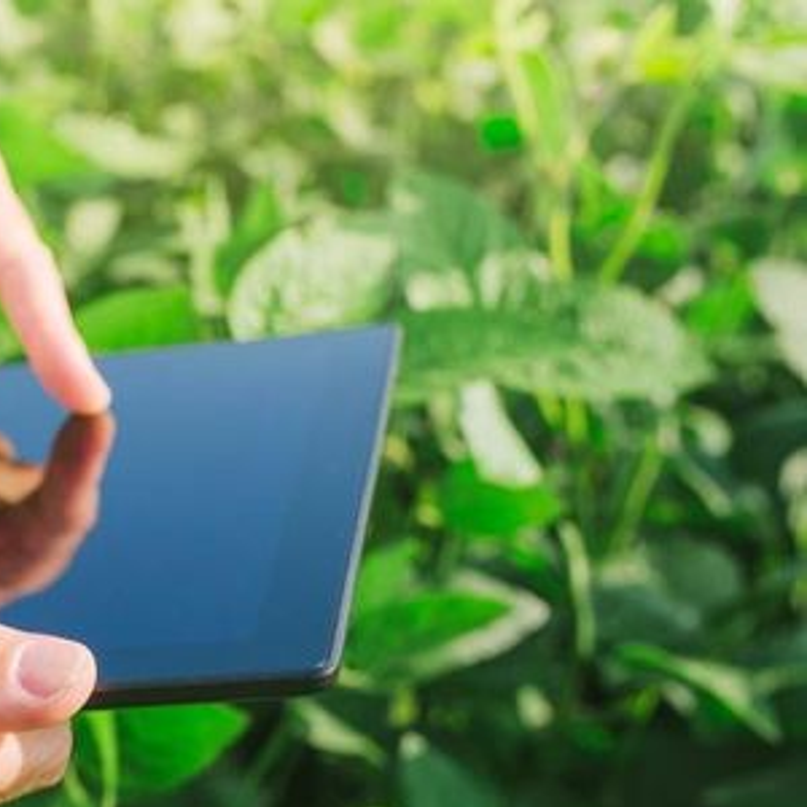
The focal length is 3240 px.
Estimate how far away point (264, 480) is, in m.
0.944
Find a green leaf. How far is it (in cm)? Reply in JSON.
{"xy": [555, 348], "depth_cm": 103.8}
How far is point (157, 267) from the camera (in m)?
1.259
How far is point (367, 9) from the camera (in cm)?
134.4
